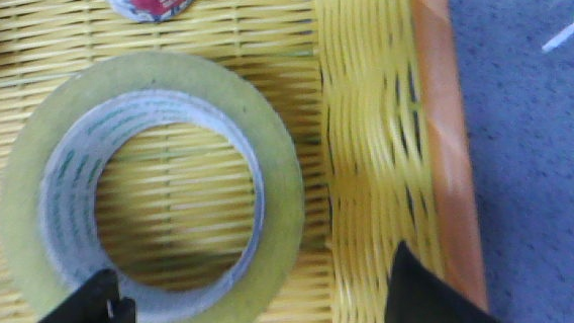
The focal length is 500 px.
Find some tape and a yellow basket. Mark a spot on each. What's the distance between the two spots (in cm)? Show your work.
Tape: at (125, 95), depth ≈ 18.7 cm
Yellow basket: at (312, 15), depth ≈ 23.5 cm
Gap across the image ≈ 8.8 cm
Depth gap = 23.5 − 18.7 = 4.8 cm
Distance = √(gap across the image² + depth gap²) = √(8.8² + 4.8²) = 10.0 cm
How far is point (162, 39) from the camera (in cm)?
24.1
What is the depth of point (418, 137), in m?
0.172
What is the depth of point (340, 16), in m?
0.214
